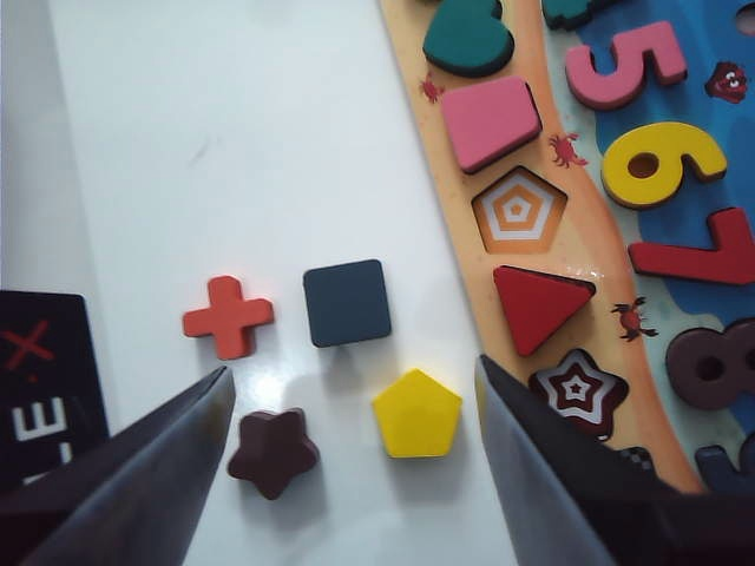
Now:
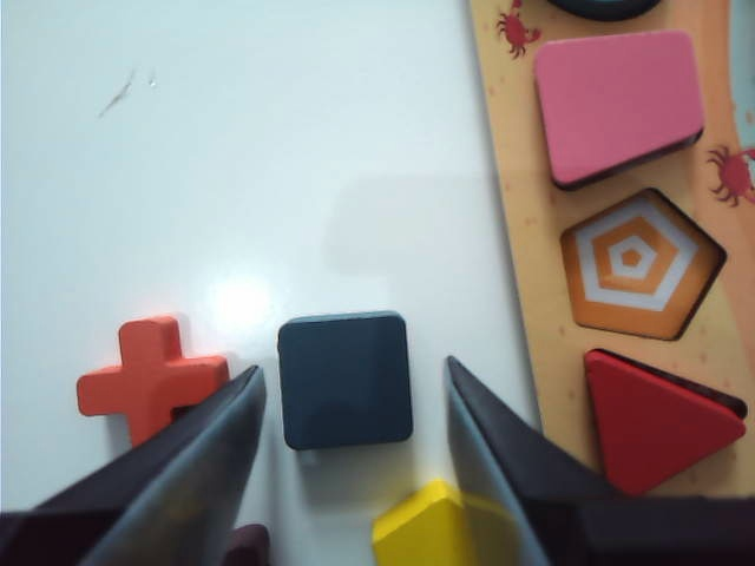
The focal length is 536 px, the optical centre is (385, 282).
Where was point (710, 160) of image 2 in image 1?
[550, 144]
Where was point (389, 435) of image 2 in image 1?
[376, 333]
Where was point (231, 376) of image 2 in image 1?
[275, 312]
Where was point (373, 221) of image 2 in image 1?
[358, 208]
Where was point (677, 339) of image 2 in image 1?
[547, 251]
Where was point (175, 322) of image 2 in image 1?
[239, 281]
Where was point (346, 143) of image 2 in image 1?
[337, 164]
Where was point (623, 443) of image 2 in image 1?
[522, 318]
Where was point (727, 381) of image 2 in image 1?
[581, 273]
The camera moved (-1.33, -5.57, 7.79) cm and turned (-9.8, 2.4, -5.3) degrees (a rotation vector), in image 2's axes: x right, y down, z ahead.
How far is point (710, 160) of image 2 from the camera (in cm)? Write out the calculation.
Match in image 1: (550, 144)
Lens distortion: small
Without the rotation = (550, 144) rotated by (9.8, -2.4, 5.3) degrees = (551, 59)
Parallax in x = 551 - 710 = -159 px
Pixels from centre = 551 - 385 = 166 px
Depth = (focal length × move right - pixels from centre × move ahead) / parallax = (536 × (-1.33) - 166 × 7.79) / (-159) = (-712.88 - 1293.14) / (-159) = -2006.02 / (-159) = 12.6 cm
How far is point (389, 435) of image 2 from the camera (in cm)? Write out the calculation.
Match in image 1: (376, 333)
Lens distortion: small
Without the rotation = (376, 333) rotated by (9.8, -2.4, 5.3) degrees = (353, 239)
Parallax in y = 239 - 435 = -196 px
Pixels from centre = 239 - 282 = -43 px
Depth = (focal length × move down - pixels from centre × move ahead) / parallax = (536 × (-5.57) - (-43) × 7.79) / (-196) = (-2985.52 - (-334.97)) / (-196) = -2650.55 / (-196) = 13.5 cm
